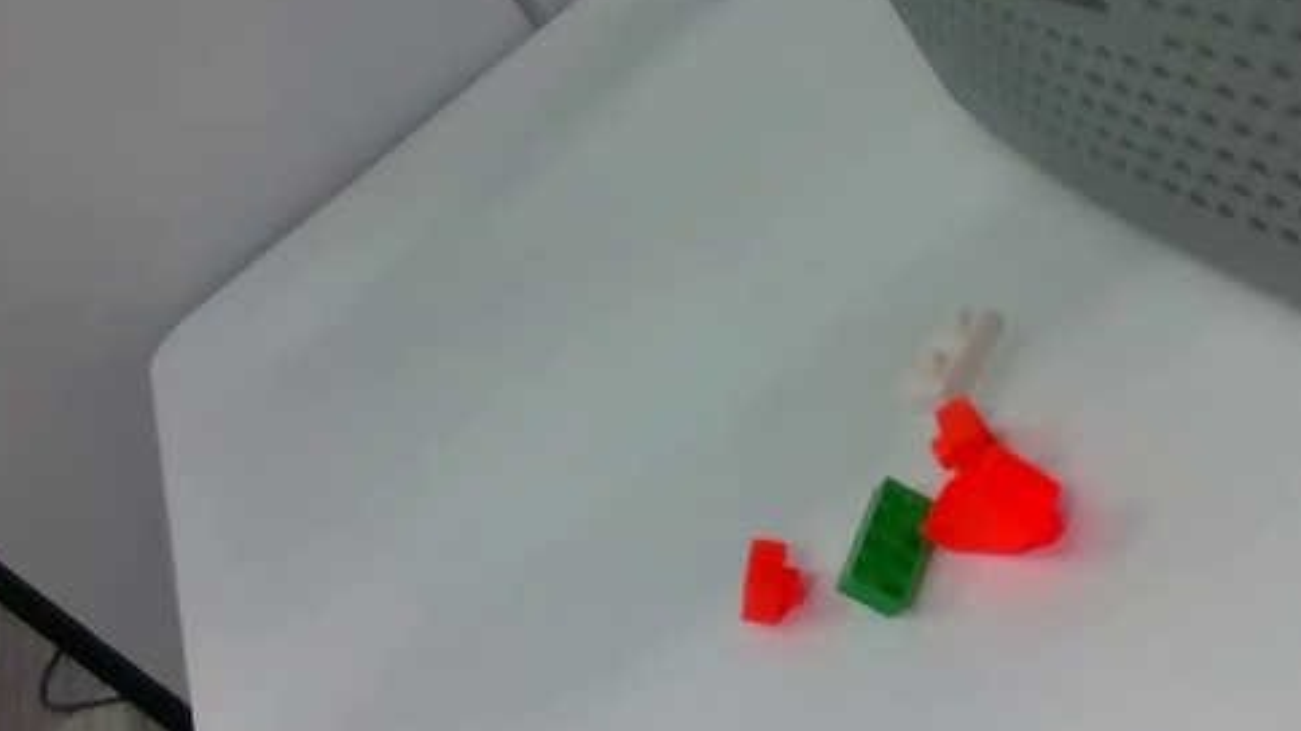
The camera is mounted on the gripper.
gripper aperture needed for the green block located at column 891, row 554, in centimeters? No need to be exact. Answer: The green block located at column 891, row 554: about 2 centimeters.
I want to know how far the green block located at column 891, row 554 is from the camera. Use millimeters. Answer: It's about 401 millimeters away.
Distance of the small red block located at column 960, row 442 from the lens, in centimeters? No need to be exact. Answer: Somewhere near 41 centimeters.
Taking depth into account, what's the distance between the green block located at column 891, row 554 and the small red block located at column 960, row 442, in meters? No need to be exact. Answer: That's roughly 0.03 meters.
